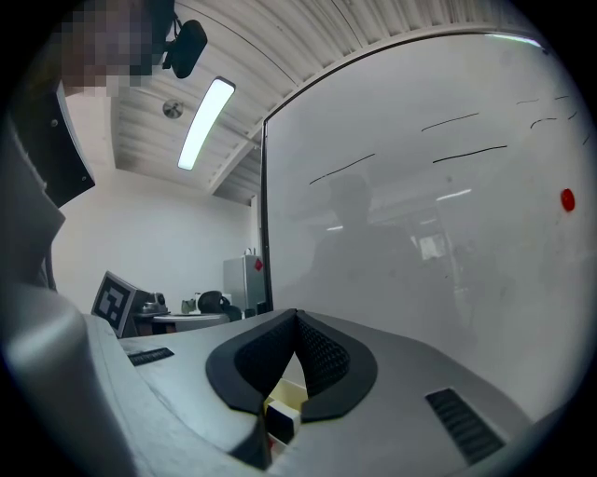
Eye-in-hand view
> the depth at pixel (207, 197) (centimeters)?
It's roughly 258.0 cm from the lens.
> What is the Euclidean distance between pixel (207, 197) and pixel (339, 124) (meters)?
They're about 3.113 m apart.
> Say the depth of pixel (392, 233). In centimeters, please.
I'd estimate 17.6 cm.
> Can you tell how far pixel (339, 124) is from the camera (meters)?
Its depth is about 0.251 m.
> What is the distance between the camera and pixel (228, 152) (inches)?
Approximately 77.5 in.
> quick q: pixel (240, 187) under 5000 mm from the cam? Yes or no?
yes
